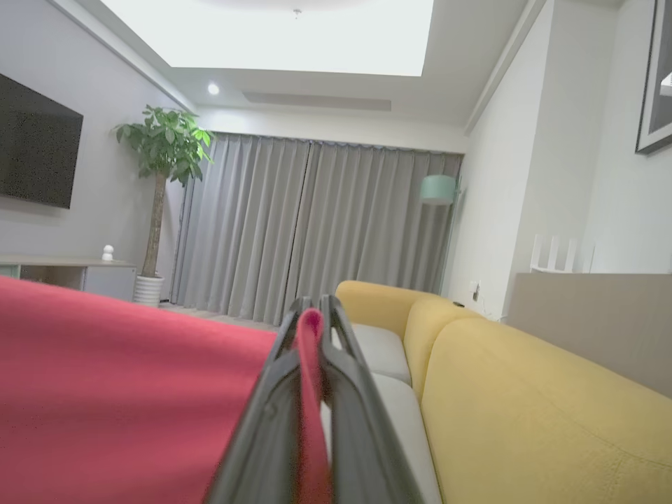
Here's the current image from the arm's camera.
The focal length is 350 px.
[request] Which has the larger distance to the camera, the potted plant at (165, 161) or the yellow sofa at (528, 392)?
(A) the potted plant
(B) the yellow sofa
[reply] (A) the potted plant
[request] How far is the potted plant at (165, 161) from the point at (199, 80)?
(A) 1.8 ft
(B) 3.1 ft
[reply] (B) 3.1 ft
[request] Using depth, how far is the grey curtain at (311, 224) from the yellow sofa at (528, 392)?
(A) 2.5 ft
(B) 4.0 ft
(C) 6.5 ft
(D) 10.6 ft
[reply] (D) 10.6 ft
